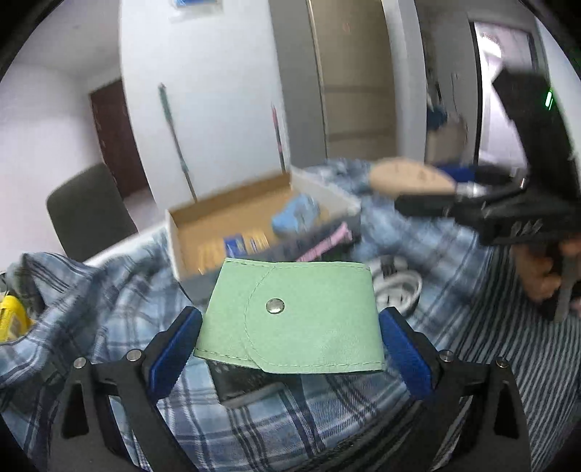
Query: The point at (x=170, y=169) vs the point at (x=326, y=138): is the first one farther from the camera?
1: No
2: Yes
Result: 2
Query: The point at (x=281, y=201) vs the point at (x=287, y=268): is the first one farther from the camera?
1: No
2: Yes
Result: 2
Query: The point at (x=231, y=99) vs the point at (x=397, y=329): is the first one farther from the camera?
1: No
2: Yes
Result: 2
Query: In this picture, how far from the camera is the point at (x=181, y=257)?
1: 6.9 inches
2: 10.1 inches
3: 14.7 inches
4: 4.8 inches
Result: 2
